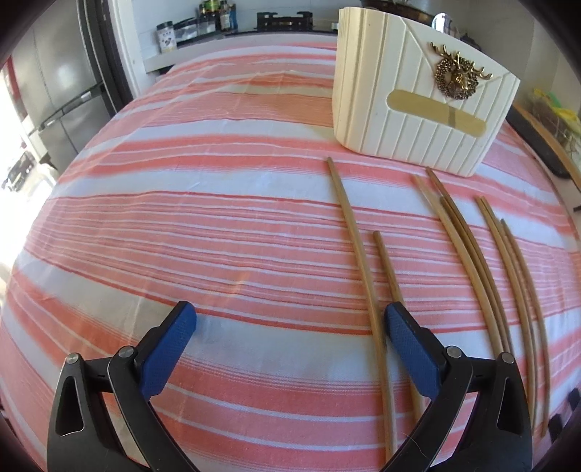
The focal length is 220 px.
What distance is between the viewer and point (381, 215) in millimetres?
142

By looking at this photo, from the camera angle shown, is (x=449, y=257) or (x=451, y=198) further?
(x=451, y=198)

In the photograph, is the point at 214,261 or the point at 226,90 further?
the point at 226,90

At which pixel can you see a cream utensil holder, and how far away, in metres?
[418, 105], 0.126 metres

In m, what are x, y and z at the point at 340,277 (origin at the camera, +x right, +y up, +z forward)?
(0.028, -0.021, 0.120)

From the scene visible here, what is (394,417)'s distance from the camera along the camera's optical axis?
0.08 m

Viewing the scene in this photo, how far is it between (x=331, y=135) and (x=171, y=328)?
0.20 meters

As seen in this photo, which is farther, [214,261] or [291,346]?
[214,261]

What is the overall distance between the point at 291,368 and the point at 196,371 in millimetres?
48

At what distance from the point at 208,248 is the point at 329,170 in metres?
0.10

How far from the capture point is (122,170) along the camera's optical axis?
178 mm

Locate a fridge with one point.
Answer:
(55,91)

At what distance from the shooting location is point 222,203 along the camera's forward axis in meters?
0.15

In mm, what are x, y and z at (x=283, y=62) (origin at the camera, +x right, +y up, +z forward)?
(-10, 354, 344)

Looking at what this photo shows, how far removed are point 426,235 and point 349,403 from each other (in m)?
0.12

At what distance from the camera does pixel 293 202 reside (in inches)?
5.83

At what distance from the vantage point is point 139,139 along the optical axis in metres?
0.21

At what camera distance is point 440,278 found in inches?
4.58

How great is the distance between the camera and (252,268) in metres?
0.12
